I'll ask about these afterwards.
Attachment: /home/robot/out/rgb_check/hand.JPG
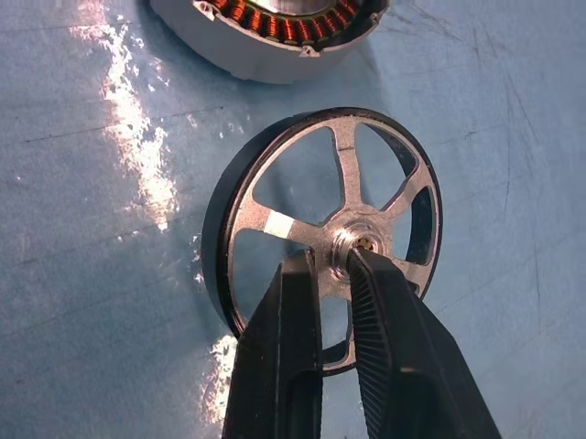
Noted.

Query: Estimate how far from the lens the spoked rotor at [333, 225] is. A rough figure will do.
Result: 10 centimeters, roughly.
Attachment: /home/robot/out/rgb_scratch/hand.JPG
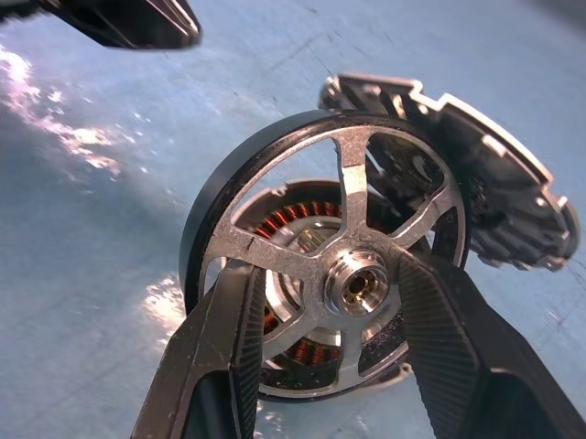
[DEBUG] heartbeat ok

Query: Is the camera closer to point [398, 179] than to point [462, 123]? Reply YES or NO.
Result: NO
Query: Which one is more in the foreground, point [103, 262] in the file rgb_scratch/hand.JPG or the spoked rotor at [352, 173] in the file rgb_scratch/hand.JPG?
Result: The spoked rotor at [352, 173] in the file rgb_scratch/hand.JPG, by the look of it.
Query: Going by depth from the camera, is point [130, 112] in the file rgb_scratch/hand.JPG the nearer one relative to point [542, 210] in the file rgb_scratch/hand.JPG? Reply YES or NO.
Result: NO
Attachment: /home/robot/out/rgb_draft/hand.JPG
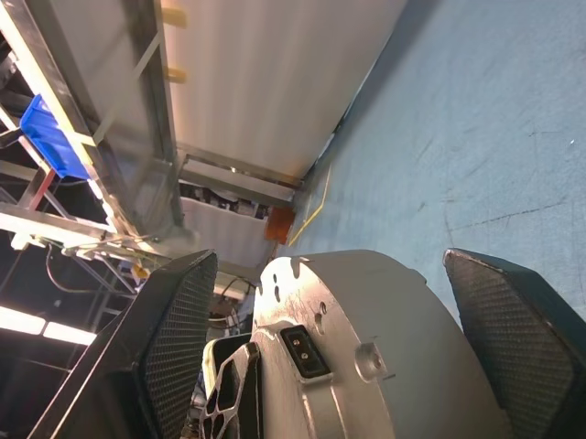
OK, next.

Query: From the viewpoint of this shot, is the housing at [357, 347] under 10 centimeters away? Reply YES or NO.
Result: YES
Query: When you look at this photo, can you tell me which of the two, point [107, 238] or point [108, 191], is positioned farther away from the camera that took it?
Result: Point [107, 238] is the more distant one.
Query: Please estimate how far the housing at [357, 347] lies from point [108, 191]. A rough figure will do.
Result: It's about 68 centimeters.
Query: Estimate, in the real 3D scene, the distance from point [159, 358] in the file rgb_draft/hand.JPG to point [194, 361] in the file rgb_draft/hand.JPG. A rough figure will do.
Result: It comes to 2 centimeters.
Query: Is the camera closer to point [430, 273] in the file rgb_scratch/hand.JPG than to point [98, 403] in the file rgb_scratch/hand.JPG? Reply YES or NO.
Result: YES
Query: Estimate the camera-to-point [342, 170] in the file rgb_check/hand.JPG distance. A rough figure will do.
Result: 10 centimeters or so.
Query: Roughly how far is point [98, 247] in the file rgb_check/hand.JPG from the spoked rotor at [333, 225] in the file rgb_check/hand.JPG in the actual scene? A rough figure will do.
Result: Around 8 centimeters, point to point.
